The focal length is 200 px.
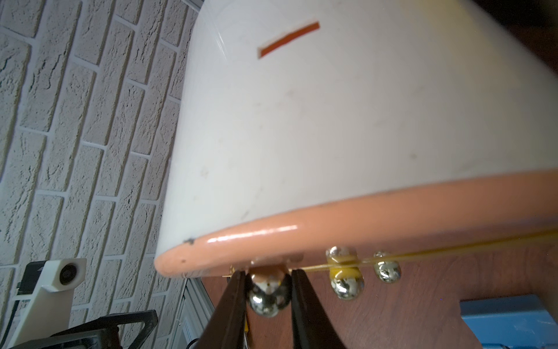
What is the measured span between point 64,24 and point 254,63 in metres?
0.557

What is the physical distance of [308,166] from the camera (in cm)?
5.8

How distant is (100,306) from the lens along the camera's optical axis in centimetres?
49.7

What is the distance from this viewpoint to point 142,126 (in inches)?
19.30

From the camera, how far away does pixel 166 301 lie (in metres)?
0.600

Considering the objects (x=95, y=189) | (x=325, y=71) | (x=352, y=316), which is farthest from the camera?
(x=95, y=189)

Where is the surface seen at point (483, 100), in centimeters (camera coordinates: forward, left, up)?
(4.8, -5.2, 1.6)

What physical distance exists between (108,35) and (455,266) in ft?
2.271

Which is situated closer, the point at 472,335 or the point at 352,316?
the point at 472,335

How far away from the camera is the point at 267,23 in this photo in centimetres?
8.5

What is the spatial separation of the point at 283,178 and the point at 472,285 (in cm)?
24.0

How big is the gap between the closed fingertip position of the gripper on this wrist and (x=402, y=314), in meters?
0.211

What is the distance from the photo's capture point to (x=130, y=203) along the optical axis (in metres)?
0.502

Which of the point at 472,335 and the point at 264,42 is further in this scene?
the point at 472,335

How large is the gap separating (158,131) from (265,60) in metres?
0.524

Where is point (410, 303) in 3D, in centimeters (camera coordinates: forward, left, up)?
(21.2, -15.2, -13.3)

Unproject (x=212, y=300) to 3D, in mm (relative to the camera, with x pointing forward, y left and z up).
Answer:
(509, 152, -313)

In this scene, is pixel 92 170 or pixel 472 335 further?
pixel 92 170

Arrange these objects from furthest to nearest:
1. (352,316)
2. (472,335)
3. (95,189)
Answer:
1. (95,189)
2. (352,316)
3. (472,335)

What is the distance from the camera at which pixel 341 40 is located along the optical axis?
0.064m

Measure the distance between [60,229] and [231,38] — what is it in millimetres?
587

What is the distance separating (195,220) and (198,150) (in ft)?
0.094

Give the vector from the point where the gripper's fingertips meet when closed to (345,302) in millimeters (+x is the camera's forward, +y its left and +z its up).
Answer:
(167, -101, -113)

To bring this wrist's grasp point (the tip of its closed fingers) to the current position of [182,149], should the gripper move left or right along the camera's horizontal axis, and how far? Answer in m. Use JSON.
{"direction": "left", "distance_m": 0.045}

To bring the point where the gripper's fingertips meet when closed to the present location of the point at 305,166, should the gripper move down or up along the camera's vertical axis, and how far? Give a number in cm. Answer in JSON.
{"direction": "up", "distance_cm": 5.2}

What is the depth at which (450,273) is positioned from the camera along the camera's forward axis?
0.193 m

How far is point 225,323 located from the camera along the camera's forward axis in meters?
0.061
